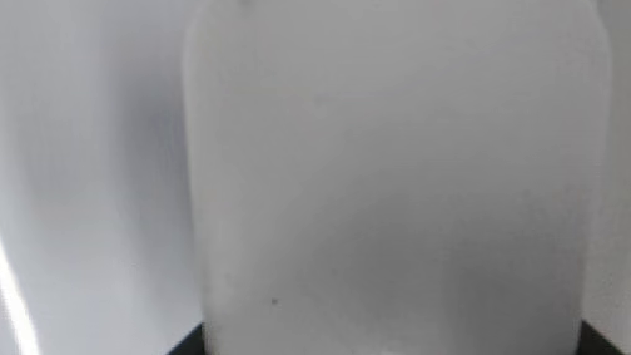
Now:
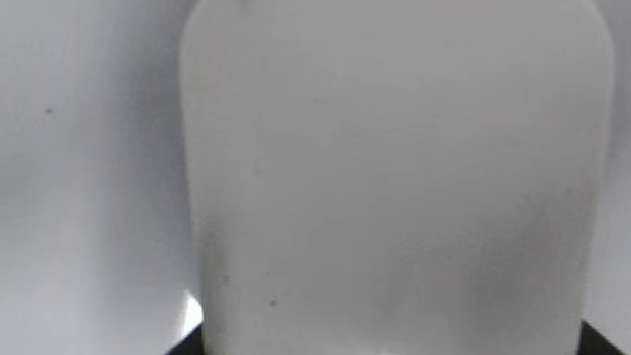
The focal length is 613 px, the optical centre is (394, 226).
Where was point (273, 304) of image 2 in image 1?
moved
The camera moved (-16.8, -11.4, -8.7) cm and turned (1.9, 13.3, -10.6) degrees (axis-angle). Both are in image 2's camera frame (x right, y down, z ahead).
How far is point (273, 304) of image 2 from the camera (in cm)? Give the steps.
Same point in image 1: it moved, so can't triangulate
Estimated depth ~ 10.1 cm
